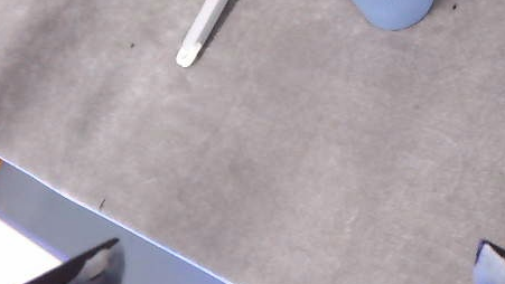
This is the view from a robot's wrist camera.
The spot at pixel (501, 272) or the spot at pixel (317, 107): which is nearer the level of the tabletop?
The spot at pixel (317, 107)
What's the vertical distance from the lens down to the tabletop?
33.3 cm
